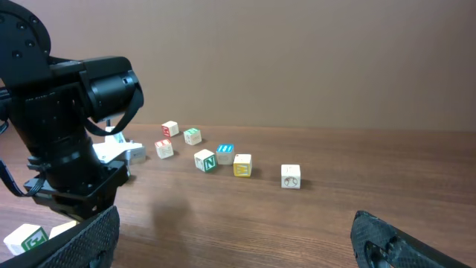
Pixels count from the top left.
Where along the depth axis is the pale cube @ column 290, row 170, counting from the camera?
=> about 39.7 cm
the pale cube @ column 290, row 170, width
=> about 3.0 cm
